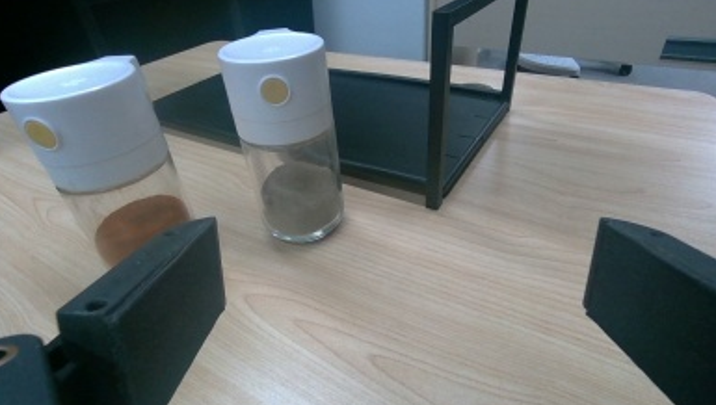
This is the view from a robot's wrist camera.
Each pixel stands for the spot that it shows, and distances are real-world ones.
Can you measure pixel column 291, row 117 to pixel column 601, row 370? roughly 8.4 in
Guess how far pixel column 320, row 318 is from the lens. roughly 9.2 in
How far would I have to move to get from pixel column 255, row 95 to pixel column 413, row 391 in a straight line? roughly 6.8 in
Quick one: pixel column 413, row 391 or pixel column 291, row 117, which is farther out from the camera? pixel column 291, row 117
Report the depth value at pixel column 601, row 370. roughly 7.9 in
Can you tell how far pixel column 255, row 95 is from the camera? roughly 8.7 in
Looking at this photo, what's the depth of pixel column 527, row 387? roughly 7.7 in
